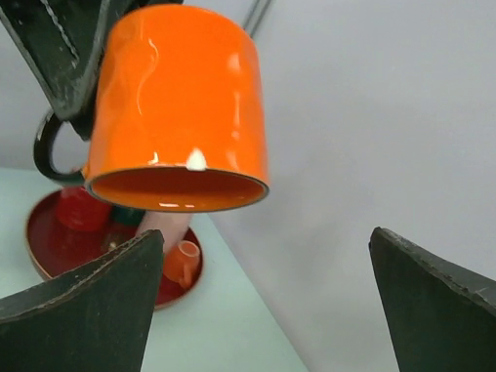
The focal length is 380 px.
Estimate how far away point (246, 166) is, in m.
0.175
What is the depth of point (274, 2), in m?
0.796
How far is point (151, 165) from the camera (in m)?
0.158
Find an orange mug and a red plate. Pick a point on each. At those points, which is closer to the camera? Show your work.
Orange mug: at (179, 146), depth ≈ 16.0 cm
Red plate: at (60, 249), depth ≈ 60.3 cm
Compare the depths: 16.0 < 60.3
Answer: orange mug
